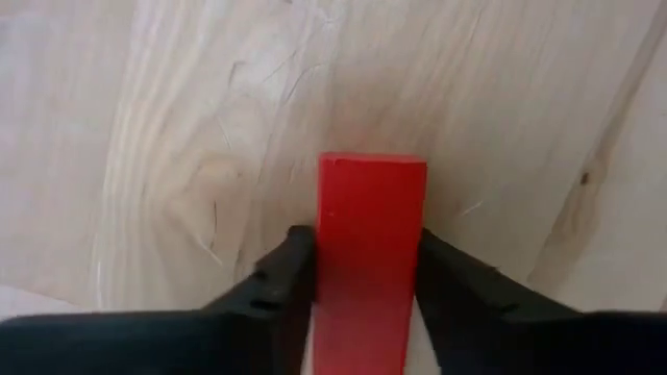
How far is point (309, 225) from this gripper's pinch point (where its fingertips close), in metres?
0.021

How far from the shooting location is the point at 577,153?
0.320 ft

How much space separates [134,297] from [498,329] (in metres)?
0.110

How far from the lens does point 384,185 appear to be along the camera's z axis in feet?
0.293

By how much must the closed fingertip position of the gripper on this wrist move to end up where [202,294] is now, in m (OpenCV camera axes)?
(-0.054, 0.015, 0.002)

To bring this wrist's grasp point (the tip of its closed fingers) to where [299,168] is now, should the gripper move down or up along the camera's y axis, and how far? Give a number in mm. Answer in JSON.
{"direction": "up", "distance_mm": 26}

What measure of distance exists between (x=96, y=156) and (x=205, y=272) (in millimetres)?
48

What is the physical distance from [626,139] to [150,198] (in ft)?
0.467

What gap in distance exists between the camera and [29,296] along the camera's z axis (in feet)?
0.371

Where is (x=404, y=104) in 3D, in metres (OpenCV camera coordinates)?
(0.019, -0.024, 0.095)

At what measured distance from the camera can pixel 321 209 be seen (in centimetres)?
9.1

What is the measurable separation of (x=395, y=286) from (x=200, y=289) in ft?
0.209

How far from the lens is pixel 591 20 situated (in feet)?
0.292

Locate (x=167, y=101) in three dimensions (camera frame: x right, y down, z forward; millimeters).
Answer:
(-49, -26, 97)

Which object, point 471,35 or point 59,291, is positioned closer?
point 471,35

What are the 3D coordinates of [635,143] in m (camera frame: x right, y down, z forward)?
(0.086, -0.014, 0.096)

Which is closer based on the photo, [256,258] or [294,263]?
[294,263]

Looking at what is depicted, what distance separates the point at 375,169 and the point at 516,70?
0.158ft

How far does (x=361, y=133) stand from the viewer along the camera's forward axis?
0.098 metres

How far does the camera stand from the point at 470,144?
98 millimetres

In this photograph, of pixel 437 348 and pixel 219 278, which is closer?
pixel 437 348

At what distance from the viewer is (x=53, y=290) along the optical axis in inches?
4.42

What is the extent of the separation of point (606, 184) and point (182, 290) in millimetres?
136

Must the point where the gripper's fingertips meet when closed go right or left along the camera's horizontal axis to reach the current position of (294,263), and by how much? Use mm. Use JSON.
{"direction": "left", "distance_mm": 20}

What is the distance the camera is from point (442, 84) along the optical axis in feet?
0.308
